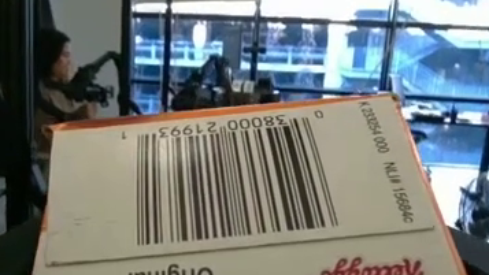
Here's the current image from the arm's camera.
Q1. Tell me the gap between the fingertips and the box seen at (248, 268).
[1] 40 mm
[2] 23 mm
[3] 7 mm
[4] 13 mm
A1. [1] 40 mm

